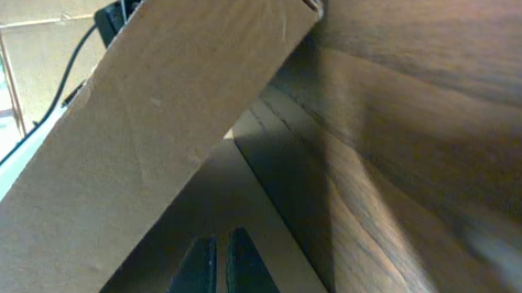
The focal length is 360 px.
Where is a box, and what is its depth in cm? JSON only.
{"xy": [227, 13], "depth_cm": 8.4}
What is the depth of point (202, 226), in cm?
17.2
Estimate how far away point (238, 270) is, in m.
0.070
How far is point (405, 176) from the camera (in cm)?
7.1
